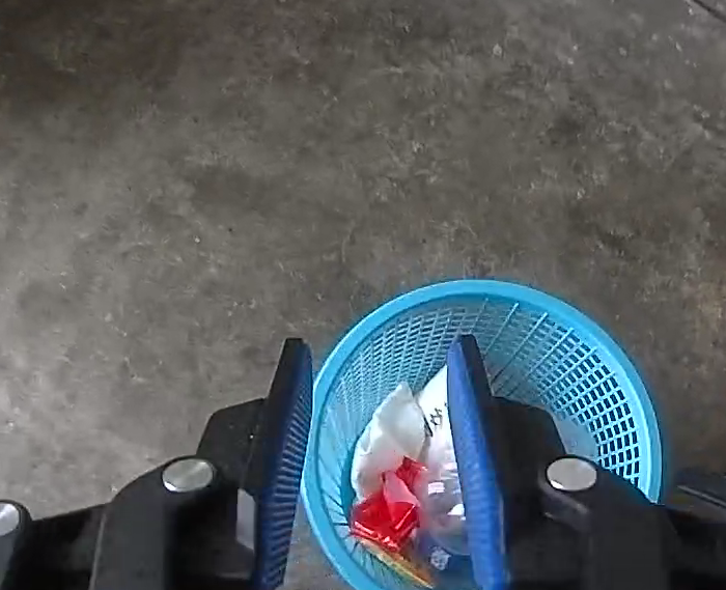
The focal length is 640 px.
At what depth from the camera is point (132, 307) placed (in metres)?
0.628

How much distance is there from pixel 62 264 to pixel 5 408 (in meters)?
0.168

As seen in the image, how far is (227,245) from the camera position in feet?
2.194

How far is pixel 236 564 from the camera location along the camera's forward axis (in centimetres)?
7.6

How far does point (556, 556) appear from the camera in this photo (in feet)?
0.251

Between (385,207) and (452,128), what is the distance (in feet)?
0.488

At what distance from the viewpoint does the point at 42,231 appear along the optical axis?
2.137 ft

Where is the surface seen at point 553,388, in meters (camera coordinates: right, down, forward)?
(0.151, 0.077, 0.494)

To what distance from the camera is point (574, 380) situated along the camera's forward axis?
0.475 metres

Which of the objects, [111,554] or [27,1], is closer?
[111,554]

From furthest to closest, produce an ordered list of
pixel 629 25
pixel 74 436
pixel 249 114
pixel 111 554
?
pixel 629 25
pixel 249 114
pixel 74 436
pixel 111 554

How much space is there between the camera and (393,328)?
45.8cm

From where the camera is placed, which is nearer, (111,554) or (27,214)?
(111,554)

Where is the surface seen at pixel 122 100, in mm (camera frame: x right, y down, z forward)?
(-304, -237, 735)

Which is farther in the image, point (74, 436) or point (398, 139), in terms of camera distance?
point (398, 139)

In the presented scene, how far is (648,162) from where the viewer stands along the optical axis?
2.542 ft

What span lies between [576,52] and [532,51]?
0.241 feet

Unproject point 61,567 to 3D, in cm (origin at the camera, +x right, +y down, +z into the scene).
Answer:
(-4.1, 3.9, 7.6)

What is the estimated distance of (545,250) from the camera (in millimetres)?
703

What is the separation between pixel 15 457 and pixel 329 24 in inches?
26.43

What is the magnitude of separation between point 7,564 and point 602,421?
0.458 m

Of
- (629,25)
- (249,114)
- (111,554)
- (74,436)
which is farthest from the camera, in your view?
(629,25)

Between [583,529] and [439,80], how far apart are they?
0.785m
